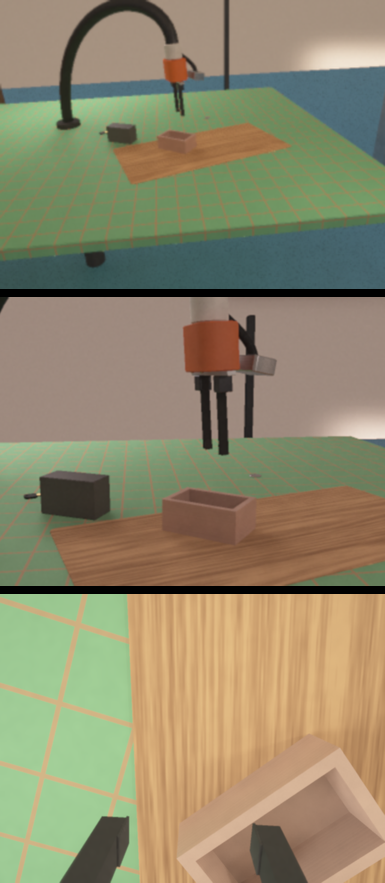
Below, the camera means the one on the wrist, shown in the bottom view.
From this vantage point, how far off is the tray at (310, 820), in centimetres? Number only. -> 21.0
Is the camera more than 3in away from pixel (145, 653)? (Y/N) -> Y
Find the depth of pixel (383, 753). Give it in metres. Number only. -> 0.205
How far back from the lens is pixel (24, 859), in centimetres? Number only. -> 21.9
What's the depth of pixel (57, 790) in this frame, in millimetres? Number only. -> 209
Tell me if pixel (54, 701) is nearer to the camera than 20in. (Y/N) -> Y
